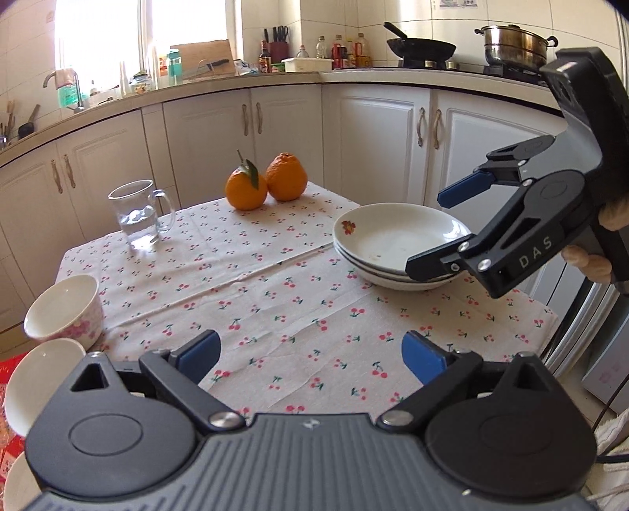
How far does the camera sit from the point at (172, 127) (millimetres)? 970
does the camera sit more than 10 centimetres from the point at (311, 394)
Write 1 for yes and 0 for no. 1
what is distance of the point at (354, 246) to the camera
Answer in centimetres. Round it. 38
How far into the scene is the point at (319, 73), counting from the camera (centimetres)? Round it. 114
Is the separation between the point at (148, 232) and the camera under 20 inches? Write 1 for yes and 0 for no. 1
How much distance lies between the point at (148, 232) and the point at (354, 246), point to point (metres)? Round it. 0.33
